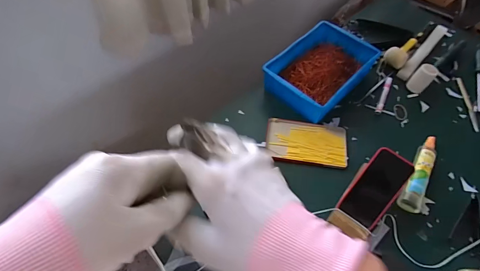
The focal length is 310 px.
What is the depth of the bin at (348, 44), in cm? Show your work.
Opposite edges: (284, 102), (354, 35)
Actual span across the view ≈ 27.2 cm
Apparent span = √((354 − 284)² + (102 − 35)²) = 97 px
Depth = focal length × actual span / apparent span = 310 × 27.2 / 97 = 86.9 cm
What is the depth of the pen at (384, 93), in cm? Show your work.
Opposite edges: (390, 76), (377, 112)
Actual span across the view ≈ 10.6 cm
Apparent span = √((390 − 377)² + (112 − 76)²) = 38 px
Depth = focal length × actual span / apparent span = 310 × 10.6 / 38 = 86.5 cm
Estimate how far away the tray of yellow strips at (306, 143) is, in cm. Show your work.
Opposite edges: (266, 137), (347, 148)
Actual span across the view ≈ 20.8 cm
Apparent span = √((347 − 266)² + (148 − 137)²) = 82 px
Depth = focal length × actual span / apparent span = 310 × 20.8 / 82 = 78.6 cm
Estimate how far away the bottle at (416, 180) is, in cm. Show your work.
Opposite edges: (433, 136), (407, 211)
Actual span across the view ≈ 18.5 cm
Apparent span = √((433 − 407)² + (211 − 136)²) = 79 px
Depth = focal length × actual span / apparent span = 310 × 18.5 / 79 = 72.6 cm
